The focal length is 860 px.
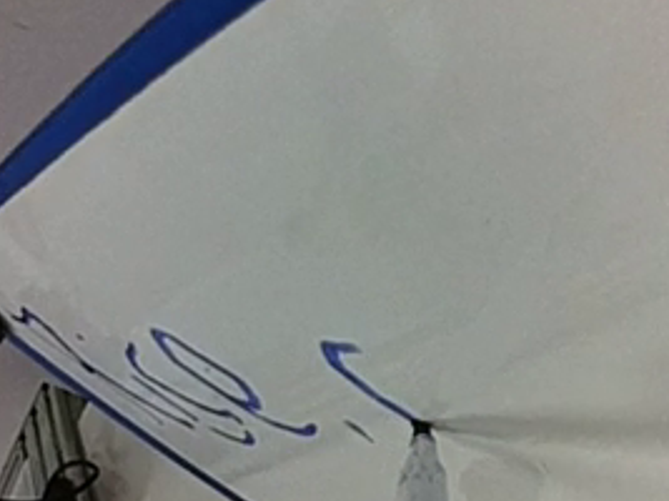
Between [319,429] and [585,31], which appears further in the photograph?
[319,429]

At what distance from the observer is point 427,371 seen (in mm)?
135

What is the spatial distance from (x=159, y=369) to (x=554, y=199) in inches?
5.15

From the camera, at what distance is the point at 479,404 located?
13.6 cm

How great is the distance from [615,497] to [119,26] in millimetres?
567

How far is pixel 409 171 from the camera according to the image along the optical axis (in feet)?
0.31

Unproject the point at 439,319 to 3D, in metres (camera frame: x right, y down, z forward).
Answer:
(0.015, 0.010, 0.120)

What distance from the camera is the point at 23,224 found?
0.17 m

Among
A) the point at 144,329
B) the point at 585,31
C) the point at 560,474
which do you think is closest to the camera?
the point at 585,31

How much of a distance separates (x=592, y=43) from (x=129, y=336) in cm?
14.2

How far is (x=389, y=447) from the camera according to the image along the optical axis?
0.555 ft

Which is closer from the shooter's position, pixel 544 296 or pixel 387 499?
pixel 544 296

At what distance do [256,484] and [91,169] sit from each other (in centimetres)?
13.4

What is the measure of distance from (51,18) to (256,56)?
1.876 feet

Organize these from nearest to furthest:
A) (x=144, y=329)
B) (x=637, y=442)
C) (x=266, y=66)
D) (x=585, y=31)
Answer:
(x=585, y=31) < (x=266, y=66) < (x=637, y=442) < (x=144, y=329)

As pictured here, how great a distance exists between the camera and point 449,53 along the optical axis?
78 mm

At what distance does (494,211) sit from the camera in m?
0.09

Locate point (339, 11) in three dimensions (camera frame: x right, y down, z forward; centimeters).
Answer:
(0.0, -2.3, 8.1)

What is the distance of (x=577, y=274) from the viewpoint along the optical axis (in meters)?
0.10

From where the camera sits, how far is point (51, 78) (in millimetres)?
622

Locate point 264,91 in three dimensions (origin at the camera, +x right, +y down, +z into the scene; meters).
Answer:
(-0.008, -0.018, 0.097)

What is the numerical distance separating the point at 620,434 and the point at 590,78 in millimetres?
72

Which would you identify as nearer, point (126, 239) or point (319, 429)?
point (126, 239)
